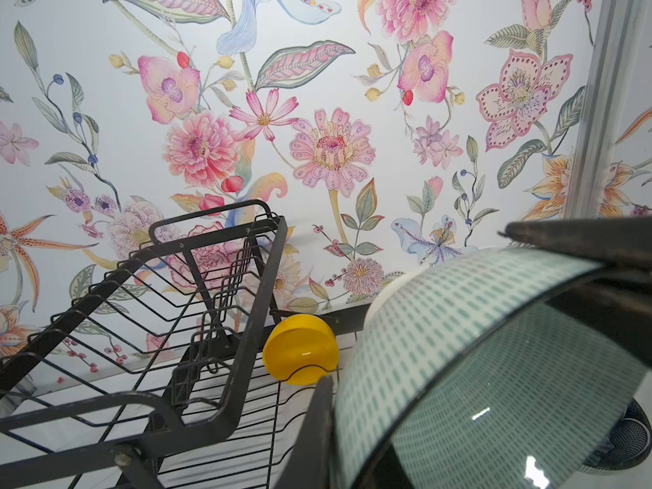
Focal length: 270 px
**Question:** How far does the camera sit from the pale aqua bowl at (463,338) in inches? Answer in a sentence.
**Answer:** From the lens, the pale aqua bowl at (463,338) is about 2.2 inches away.

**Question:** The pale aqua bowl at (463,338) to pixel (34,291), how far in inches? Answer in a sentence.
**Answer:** The vector from the pale aqua bowl at (463,338) to pixel (34,291) has a length of 29.1 inches.

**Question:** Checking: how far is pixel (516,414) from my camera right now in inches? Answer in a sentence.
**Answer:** Relative to the camera, pixel (516,414) sits at a depth of 4.6 inches.

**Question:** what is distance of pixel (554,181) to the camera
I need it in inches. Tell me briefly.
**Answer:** The camera is separated from pixel (554,181) by 21.2 inches.

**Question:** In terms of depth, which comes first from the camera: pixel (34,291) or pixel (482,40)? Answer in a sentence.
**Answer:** Looking at pixel (34,291) and pixel (482,40), the camera sits closer to pixel (482,40).

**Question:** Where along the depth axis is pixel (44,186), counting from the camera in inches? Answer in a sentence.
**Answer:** In this image, the depth of pixel (44,186) is roughly 18.4 inches.

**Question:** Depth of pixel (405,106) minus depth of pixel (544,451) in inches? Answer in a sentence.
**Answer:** Compared with pixel (544,451), pixel (405,106) is farther from the lens by 14.0 inches.

